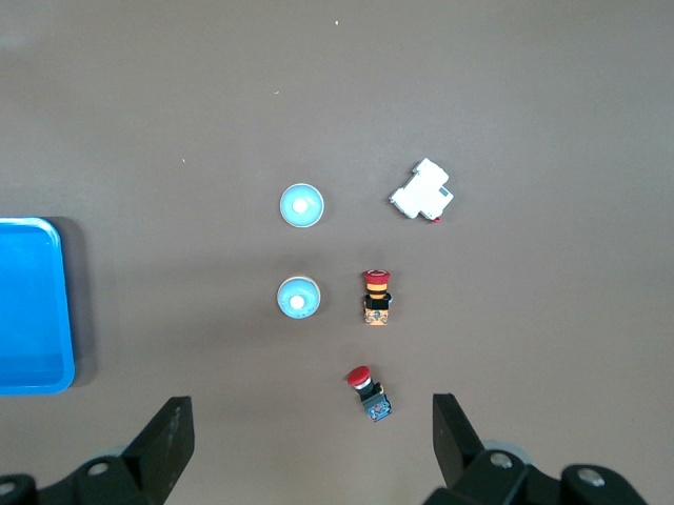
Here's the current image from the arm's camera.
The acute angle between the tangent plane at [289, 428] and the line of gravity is 90 deg.
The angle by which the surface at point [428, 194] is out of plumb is 89 deg.
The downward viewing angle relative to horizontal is 83 deg.
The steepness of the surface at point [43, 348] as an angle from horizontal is 0 deg.
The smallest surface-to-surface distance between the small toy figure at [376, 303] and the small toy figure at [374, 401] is 0.069 m.
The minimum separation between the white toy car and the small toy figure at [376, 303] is 0.083 m.
